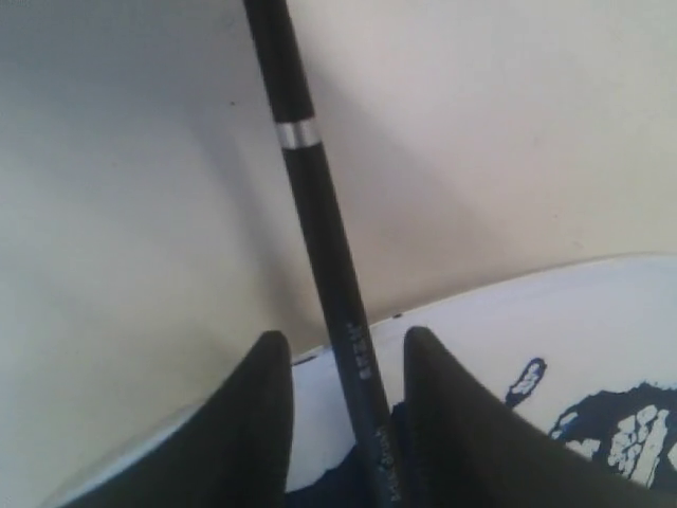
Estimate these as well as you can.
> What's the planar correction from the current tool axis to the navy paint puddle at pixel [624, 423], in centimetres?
Right: 10.6 centimetres and down: 6.2 centimetres.
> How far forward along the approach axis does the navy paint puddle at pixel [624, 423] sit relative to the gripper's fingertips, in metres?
0.057 metres.
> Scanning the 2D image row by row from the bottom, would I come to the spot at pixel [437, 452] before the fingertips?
Yes.
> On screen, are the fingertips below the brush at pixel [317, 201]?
Yes.
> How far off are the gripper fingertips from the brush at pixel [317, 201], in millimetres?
41 millimetres.
